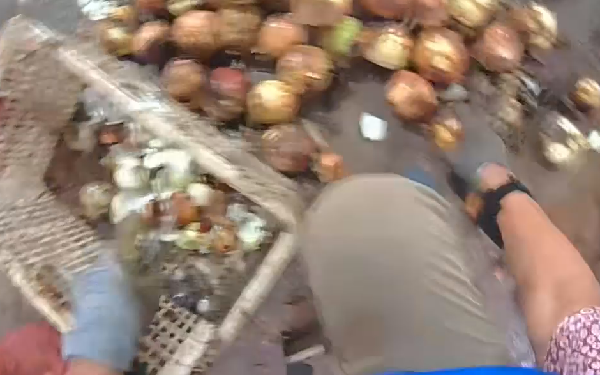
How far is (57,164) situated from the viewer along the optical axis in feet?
2.33

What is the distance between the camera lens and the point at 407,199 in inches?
10.26

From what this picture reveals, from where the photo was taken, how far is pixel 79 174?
70.4cm

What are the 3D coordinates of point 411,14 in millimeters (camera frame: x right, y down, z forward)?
(178, -272, 560)

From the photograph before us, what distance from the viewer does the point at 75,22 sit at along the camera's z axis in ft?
2.37

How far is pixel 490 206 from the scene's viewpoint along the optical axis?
47.9cm

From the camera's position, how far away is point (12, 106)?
1.734 ft

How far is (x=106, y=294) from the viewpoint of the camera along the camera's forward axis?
0.31 meters

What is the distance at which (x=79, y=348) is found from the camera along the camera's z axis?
29.1cm

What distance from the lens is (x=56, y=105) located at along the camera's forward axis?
634 mm
